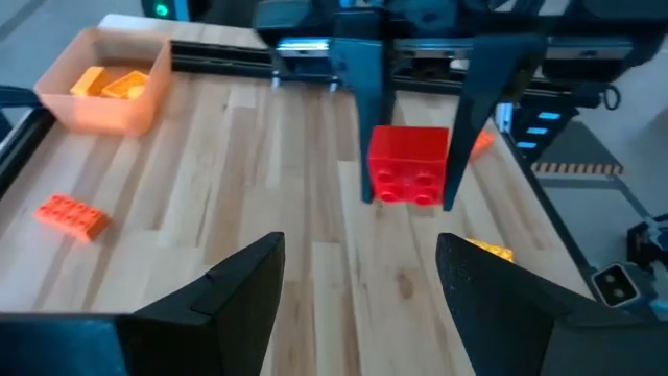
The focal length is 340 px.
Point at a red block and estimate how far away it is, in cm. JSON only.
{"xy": [409, 147], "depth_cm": 14.7}
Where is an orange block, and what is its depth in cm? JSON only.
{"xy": [79, 219], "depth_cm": 36.4}
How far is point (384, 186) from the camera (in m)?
0.158
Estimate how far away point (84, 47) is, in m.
0.513
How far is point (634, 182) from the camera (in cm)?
198.1
